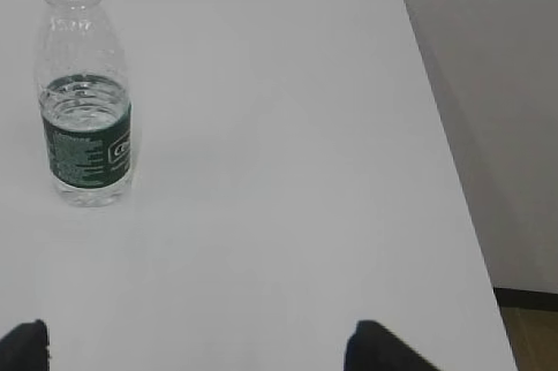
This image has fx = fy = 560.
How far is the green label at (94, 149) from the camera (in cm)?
38.7
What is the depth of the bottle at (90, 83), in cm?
34.6
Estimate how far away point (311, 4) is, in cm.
61.9
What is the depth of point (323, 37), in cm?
58.5
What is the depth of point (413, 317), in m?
0.390
